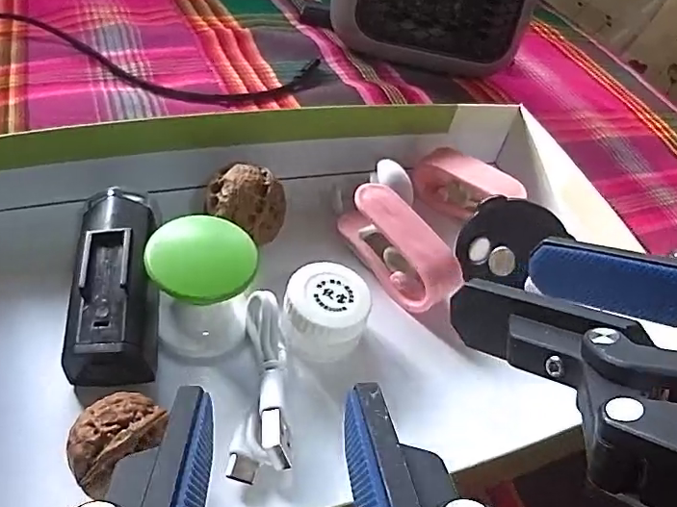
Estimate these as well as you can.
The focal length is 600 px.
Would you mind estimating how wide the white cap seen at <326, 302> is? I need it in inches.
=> 1.0
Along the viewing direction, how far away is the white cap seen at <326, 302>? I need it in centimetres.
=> 17.9
